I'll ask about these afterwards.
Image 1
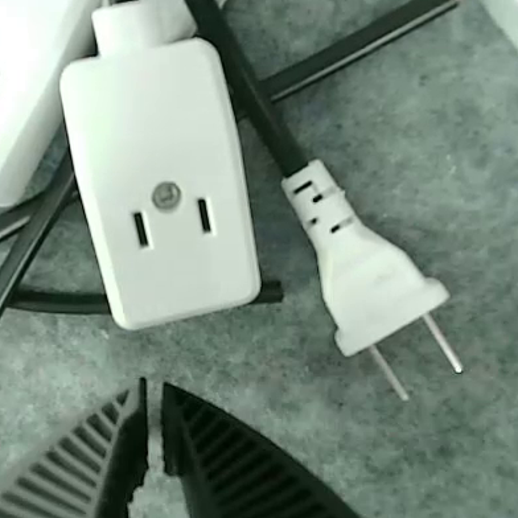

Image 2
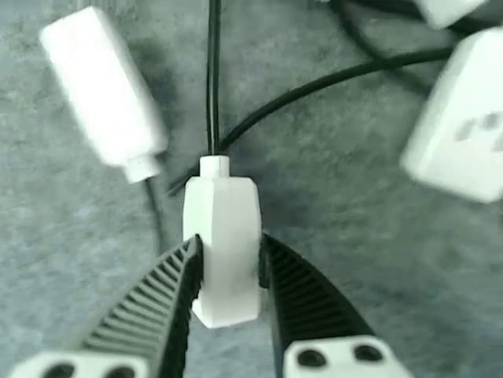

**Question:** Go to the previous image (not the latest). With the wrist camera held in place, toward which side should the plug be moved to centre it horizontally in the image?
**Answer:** Left

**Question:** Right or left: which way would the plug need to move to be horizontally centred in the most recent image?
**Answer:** Right

